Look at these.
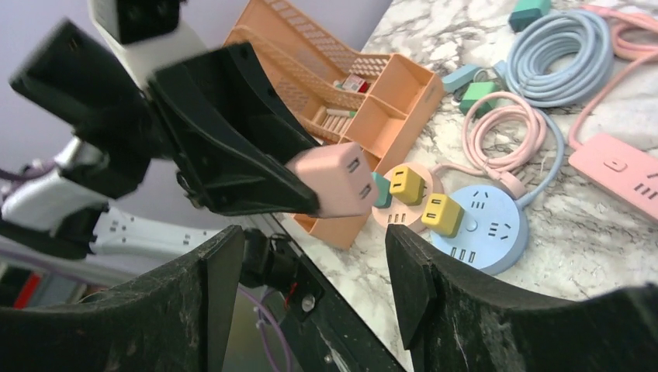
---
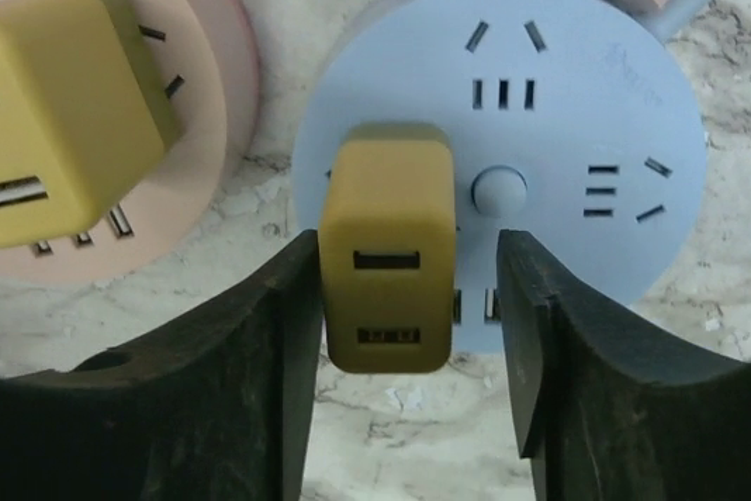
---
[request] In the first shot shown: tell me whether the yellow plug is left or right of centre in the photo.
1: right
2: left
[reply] 1
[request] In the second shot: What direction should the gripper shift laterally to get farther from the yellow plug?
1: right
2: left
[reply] 1
